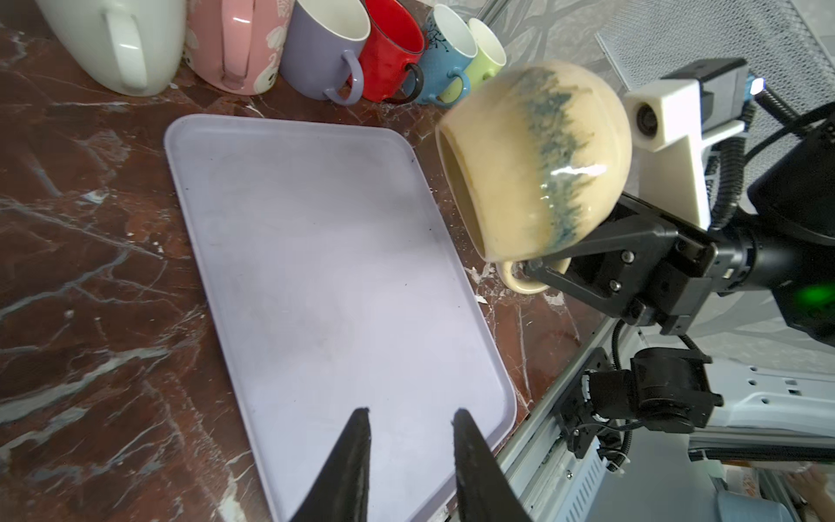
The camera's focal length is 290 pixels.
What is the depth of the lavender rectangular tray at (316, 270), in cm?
30.9
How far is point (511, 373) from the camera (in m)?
0.391
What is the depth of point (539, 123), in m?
0.133
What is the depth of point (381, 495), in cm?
24.9
